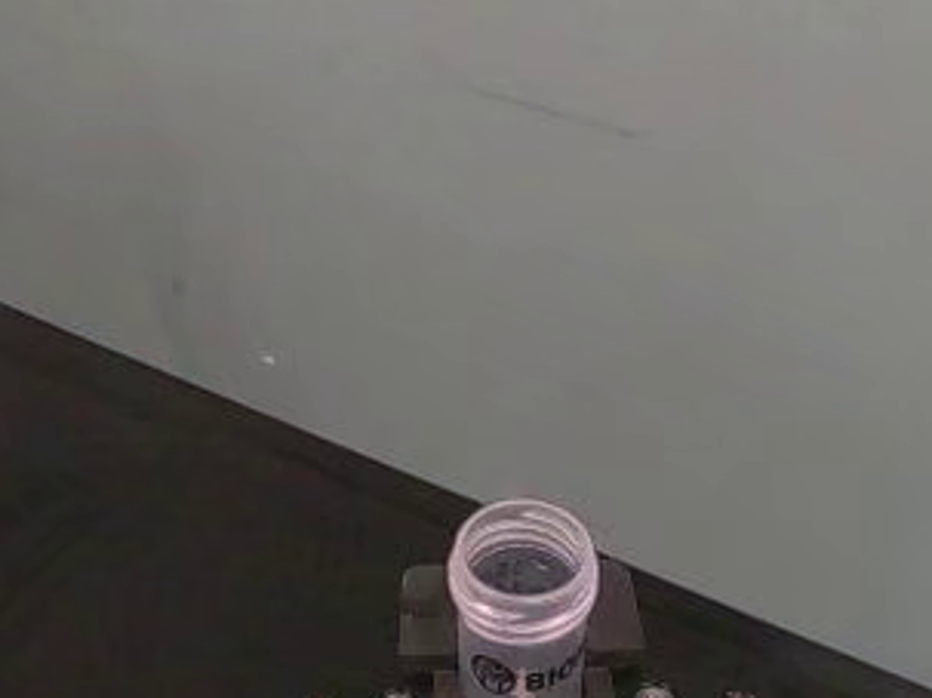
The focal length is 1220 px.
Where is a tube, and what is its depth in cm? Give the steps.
Position in the image: (521, 622)
Endpoints: (462, 674), (579, 674)
Span in the image = 579 - 462 = 117 px
Real span ≈ 1.4 cm
Distance from the camera = focal length · real span / span in the image = 1220 · 1.4 / 117 = 14.6 cm
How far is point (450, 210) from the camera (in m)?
0.789
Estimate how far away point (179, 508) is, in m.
0.378
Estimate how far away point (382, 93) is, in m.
0.772
